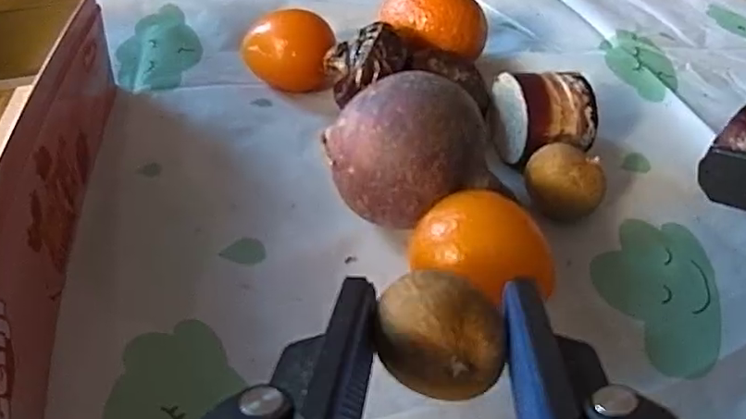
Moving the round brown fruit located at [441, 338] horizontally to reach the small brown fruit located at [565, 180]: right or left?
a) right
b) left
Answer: a
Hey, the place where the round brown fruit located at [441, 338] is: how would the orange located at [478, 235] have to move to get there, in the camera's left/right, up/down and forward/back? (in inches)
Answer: 0.4 inches left; 0.6 inches down; 1.4 inches back
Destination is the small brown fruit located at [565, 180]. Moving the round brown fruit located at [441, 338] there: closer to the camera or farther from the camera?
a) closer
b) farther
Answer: b
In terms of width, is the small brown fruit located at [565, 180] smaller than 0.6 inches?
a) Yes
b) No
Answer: b
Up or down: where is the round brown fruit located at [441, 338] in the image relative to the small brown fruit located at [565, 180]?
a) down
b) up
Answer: a
